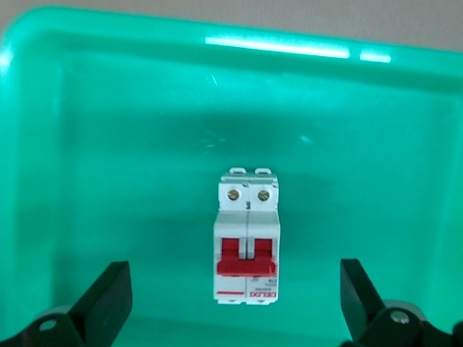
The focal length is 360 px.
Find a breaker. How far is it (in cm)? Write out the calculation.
Location: (248, 237)
Edge pixels: (213, 235), (279, 237)
Apparent span = sqrt((279 - 213)^2 + (237 - 235)^2) = 66 px
Actual span: about 3.6 cm
Depth = focal length * actual span / apparent span = 360 * 3.6 / 66 = 19.6 cm
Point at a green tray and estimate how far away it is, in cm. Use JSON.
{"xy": [55, 144], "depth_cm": 25.1}
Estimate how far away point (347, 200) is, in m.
0.257
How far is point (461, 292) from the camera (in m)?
0.244
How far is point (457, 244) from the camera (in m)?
0.248
